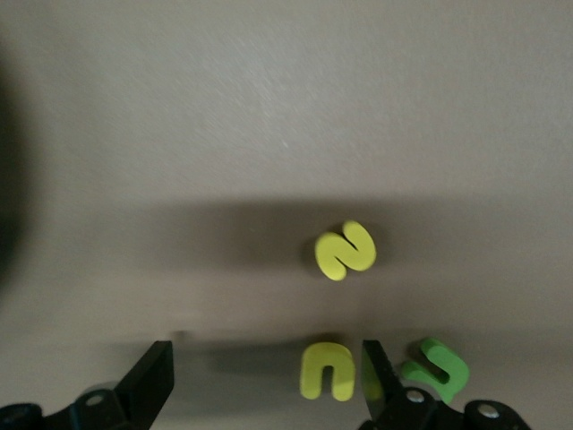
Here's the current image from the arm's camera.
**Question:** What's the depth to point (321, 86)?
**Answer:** Roughly 141 mm

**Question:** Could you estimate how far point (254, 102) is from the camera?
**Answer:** Roughly 142 mm

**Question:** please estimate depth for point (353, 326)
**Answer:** Roughly 157 mm

